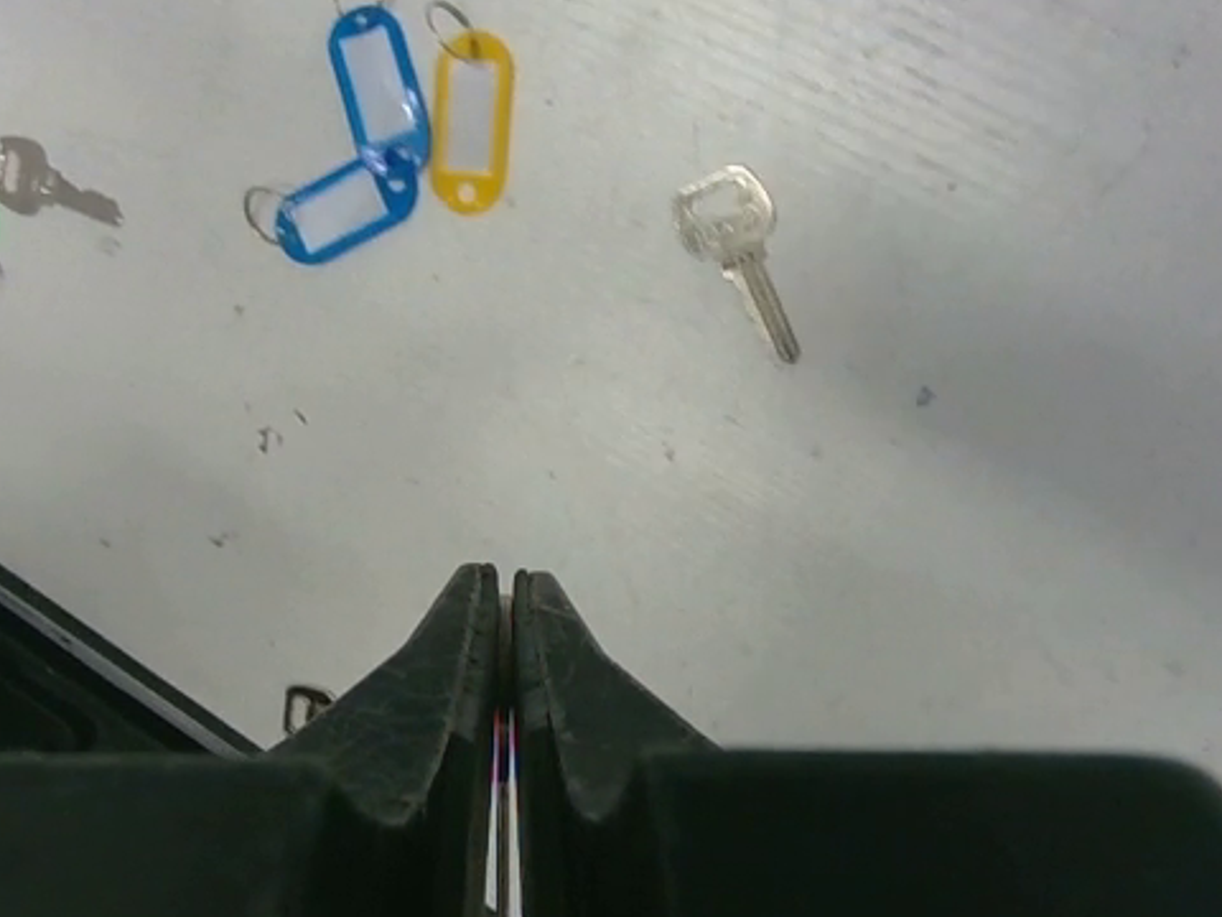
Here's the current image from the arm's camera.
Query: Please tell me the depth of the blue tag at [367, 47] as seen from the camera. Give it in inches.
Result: 11.1in.
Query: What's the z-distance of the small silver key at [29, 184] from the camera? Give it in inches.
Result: 13.1in.
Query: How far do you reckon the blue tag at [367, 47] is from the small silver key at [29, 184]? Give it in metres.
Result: 0.133m.
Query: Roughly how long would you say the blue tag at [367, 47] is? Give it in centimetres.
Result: 4.2cm.
